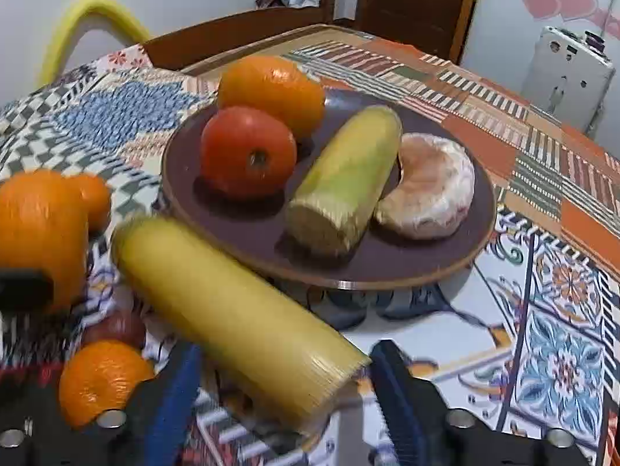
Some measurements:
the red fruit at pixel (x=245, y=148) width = 0.05 metres
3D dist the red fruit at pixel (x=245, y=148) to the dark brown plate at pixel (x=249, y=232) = 0.04 metres
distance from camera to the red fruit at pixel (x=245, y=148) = 0.16 metres
